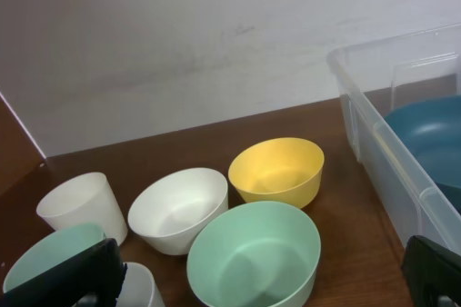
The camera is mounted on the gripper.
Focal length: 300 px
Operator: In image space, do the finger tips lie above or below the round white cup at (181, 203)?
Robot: Below.
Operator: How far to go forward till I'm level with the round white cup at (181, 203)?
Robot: 250 mm.
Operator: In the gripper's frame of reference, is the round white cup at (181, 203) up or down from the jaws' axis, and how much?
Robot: Down by 165 mm.
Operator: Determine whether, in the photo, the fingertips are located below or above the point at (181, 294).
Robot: Above.
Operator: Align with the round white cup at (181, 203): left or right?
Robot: Left.
